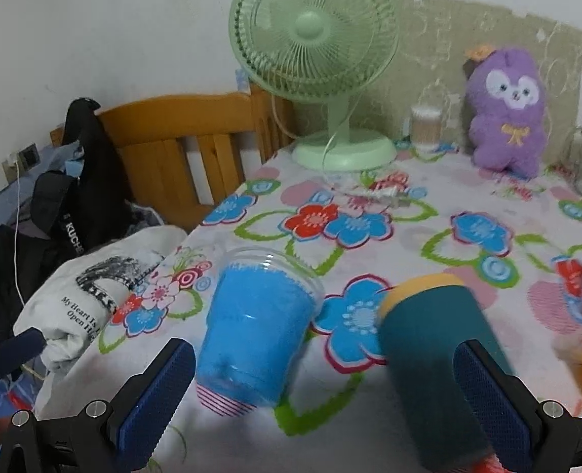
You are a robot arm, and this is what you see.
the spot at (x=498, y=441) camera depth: 6.0 cm
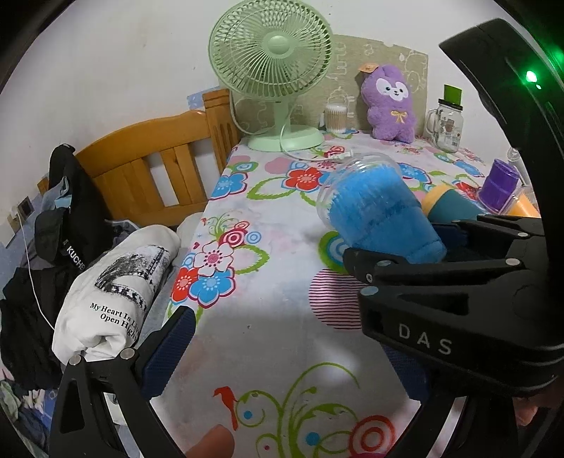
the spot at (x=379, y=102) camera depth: 40.1 cm
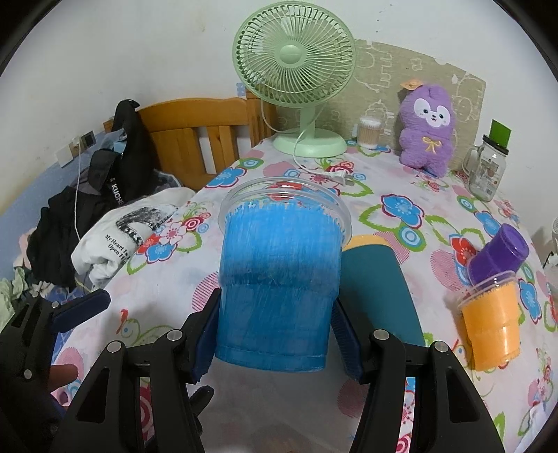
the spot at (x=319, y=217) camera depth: 9.3 cm
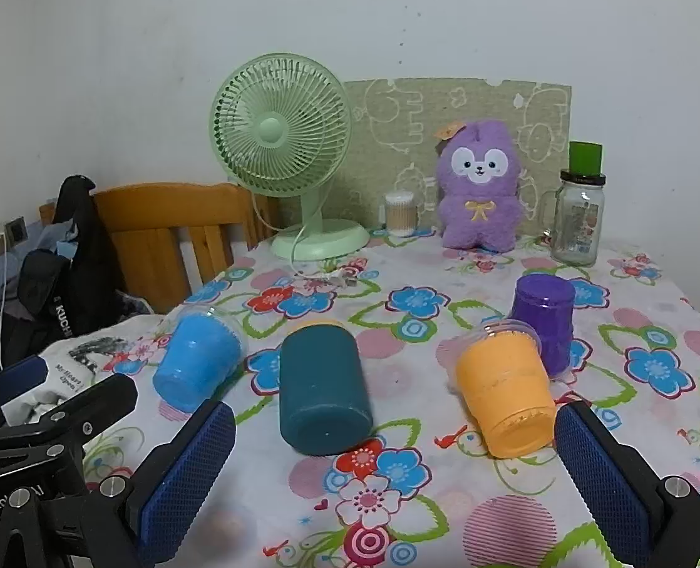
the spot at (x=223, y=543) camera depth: 19.4 cm
